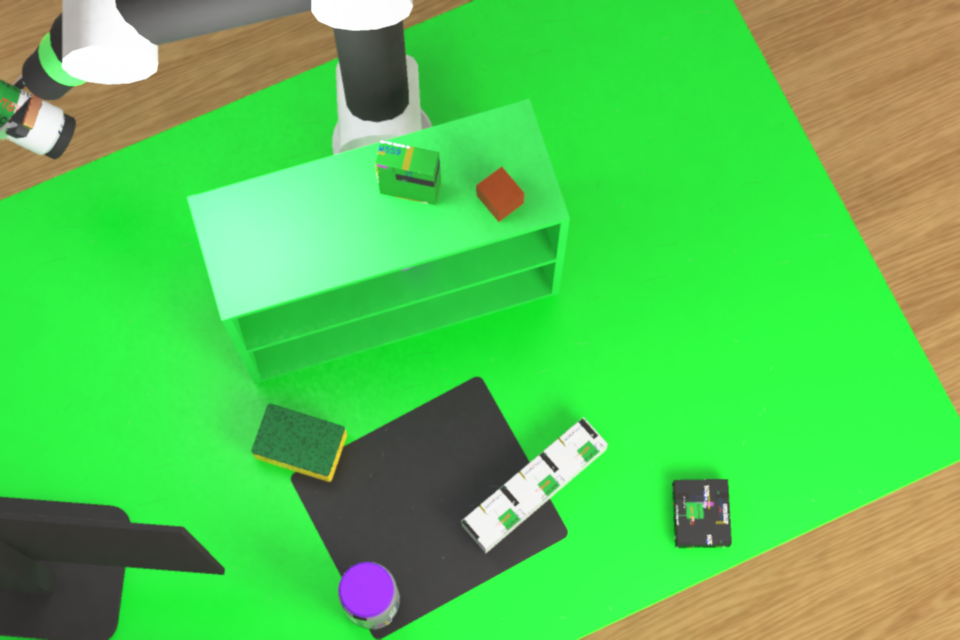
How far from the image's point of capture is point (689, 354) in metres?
2.34

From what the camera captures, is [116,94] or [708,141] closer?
[708,141]

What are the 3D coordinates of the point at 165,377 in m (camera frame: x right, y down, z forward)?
(-0.400, 0.073, 2.330)

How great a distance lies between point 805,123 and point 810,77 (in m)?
0.09

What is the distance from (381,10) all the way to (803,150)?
29.85 inches

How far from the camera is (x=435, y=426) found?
2313 millimetres

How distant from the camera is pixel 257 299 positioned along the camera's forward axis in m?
2.04

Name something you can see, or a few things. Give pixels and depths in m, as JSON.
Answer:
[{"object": "block", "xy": [500, 194], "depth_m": 2.037}, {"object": "box", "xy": [408, 172], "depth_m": 1.983}]

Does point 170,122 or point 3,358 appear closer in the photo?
point 3,358

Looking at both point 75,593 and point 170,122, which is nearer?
point 75,593

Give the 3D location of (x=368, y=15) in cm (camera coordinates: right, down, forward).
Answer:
(-11.5, -31.3, 188.5)

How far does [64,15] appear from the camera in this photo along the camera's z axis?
6.458 ft

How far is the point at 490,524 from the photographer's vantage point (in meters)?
2.24

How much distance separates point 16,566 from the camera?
2.07 meters

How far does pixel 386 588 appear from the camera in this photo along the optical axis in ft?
7.01

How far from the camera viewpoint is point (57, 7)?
343.4 cm

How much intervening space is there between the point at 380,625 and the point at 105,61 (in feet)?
2.46

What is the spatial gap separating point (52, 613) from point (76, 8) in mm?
755
